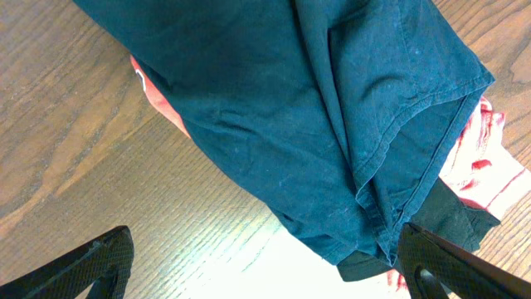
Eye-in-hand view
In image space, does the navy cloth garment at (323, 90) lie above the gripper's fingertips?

Yes.

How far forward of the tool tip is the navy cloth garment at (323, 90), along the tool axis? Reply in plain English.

142 mm ahead.

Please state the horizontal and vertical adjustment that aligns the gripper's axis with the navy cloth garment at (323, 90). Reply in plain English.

You'd move 48 mm right and 24 mm up.

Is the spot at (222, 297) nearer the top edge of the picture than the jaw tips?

No.

